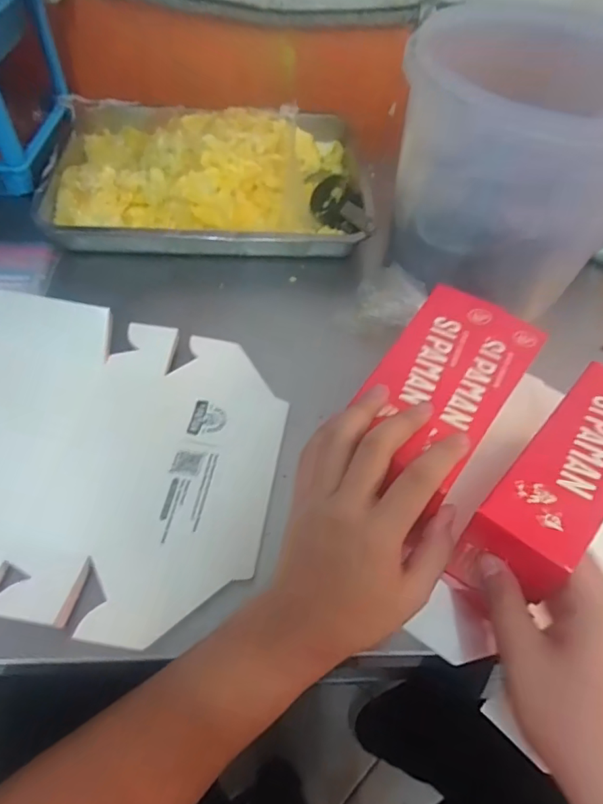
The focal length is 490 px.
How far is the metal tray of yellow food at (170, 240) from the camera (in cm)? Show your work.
Opposite edges: (38, 189), (373, 197)
True size ≈ 43.1 cm
Apparent size = √((373 - 38)² + (197 - 189)²) = 335 px
Depth = focal length × true size / apparent size = 490 × 43.1 / 335 = 63.0 cm
